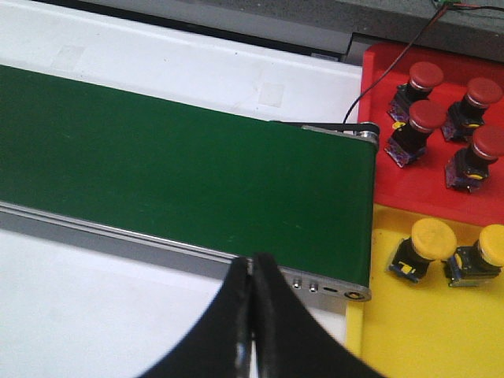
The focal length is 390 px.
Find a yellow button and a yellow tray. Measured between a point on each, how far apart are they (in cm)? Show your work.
Yellow button: pixel (433, 238), depth ≈ 32.8 cm
Yellow tray: pixel (429, 328), depth ≈ 36.2 cm
Gap across the image ≈ 9.0 cm
Depth gap = 36.2 - 32.8 = 3.4 cm
Straight-line distance = √(gap across the image² + depth gap²) = √(9.0² + 3.4²) = 9.6 cm
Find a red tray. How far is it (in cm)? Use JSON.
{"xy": [415, 188], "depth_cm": 44.4}
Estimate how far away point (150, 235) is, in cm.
32.5
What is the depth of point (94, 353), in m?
0.338
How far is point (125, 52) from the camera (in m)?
0.540
